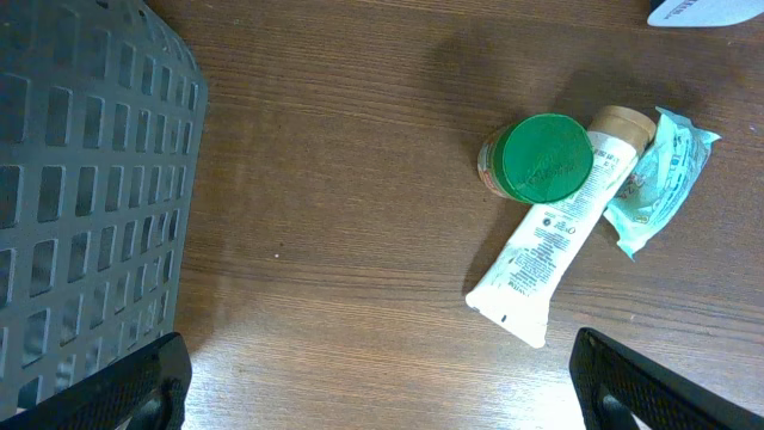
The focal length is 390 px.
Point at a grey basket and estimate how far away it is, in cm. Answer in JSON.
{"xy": [104, 87], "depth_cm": 20.3}
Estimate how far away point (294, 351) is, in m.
0.383
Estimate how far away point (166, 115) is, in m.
0.278
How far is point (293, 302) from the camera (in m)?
0.378
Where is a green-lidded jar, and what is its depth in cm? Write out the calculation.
Position in the image: (537, 154)
Endpoints: (520, 123), (552, 201)
Span in pixels = √((552 − 520)² + (201 − 123)²) = 84 px
Physical span ≈ 6.0 cm
Depth = focal length × physical span ÷ span in pixels = 390 × 6.0 ÷ 84 = 27.9 cm
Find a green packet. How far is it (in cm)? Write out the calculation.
Position in the image: (646, 203)
Endpoints: (620, 247), (689, 120)
Span in pixels = √((689 − 620)² + (247 − 120)²) = 145 px
Physical span ≈ 11.7 cm
Depth = focal length × physical span ÷ span in pixels = 390 × 11.7 ÷ 145 = 31.5 cm
